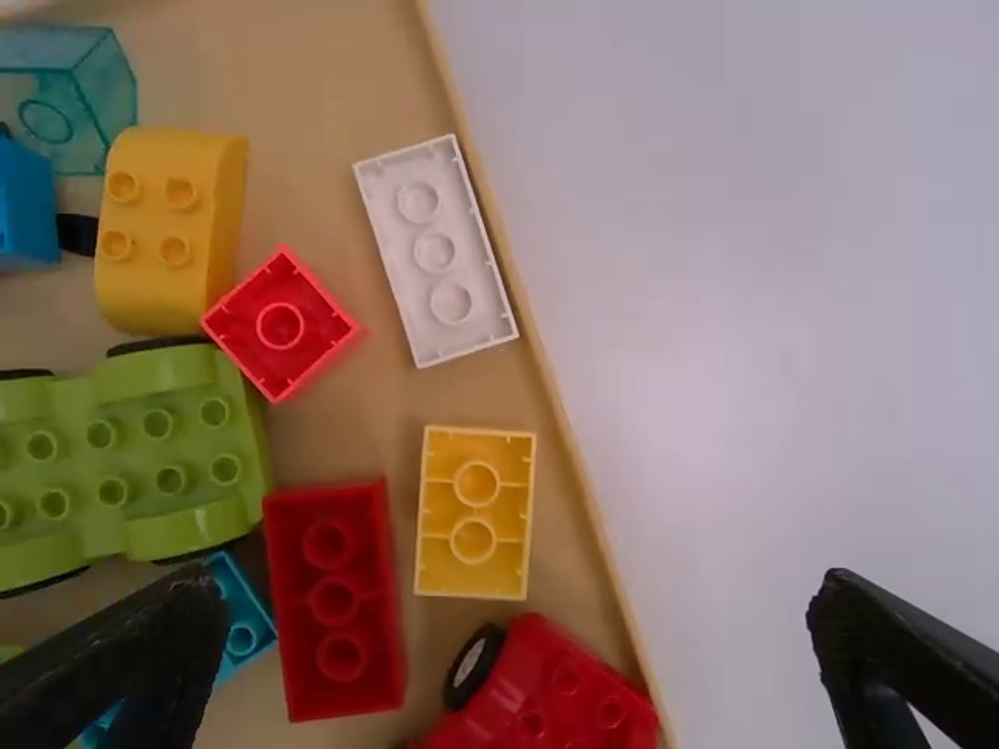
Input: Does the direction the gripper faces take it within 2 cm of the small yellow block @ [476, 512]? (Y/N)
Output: N
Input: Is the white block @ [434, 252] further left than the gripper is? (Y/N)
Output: Y
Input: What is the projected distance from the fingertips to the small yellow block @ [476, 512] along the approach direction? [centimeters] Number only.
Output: 7.0
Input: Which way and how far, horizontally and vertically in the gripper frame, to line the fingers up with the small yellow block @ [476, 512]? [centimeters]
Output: 1.1 left, 3.8 down
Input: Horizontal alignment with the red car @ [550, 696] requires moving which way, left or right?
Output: right
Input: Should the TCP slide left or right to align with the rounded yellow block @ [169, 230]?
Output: left
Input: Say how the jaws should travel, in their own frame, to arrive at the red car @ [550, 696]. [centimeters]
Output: 1.0 right, 8.3 down, 4.5 forward
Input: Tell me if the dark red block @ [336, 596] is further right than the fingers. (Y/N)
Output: N
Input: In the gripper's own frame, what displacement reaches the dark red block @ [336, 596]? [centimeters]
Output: 5.1 left, 5.9 down, 5.8 forward
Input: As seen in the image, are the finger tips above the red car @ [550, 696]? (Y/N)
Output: Y
